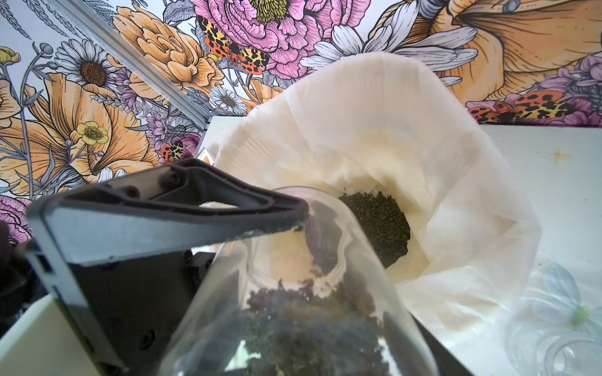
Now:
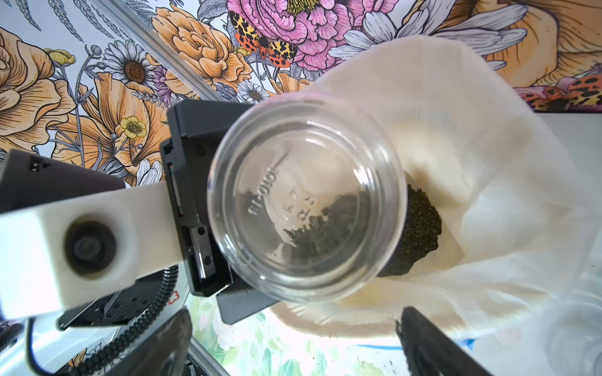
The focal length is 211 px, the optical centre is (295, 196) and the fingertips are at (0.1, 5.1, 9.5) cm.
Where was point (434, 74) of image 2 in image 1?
[395, 89]
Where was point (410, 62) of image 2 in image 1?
[372, 77]
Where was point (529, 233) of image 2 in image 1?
[482, 243]
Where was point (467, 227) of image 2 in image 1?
[431, 235]
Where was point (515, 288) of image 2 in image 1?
[471, 300]
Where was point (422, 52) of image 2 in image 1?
[384, 68]
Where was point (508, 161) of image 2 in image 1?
[463, 174]
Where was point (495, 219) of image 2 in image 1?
[453, 228]
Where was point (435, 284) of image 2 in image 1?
[402, 295]
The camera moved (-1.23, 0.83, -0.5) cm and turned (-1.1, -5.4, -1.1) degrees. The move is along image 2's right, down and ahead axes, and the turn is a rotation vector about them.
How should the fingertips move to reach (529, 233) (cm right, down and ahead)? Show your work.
In image 1: (482, 243)
Lens distortion: small, but non-square pixels can throw off triangulation
Depth: about 13.8 cm
Right of the camera = (x - centre x) * depth / focal length = (529 - 295) * 13.8 / 211 = 15.3 cm
Down from the camera = (y - centre y) * depth / focal length = (233 - 196) * 13.8 / 211 = 2.4 cm
Offset = (right, down, depth) - fingertips = (15.3, 2.4, 13.8) - (0.1, 5.1, 9.5) = (15.2, -2.7, 4.3) cm
If I closed now, would that point be between the fingertips? no
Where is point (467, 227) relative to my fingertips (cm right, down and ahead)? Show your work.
In image 1: (431, 235)
Lens distortion: small
Without the rotation = (431, 235) rotated by (1.1, 5.4, 1.1) degrees = (460, 236)
Parallax in y = 236 - 227 = 9 px, too small to triangulate
Depth: about 20.8 cm
Right of the camera: about 17.0 cm
Down from the camera: about 2.9 cm
Offset = (right, down, depth) - fingertips = (17.0, 2.9, 20.8) - (0.1, 5.1, 9.5) = (16.9, -2.2, 11.3) cm
If I closed now, would that point be between the fingertips? no
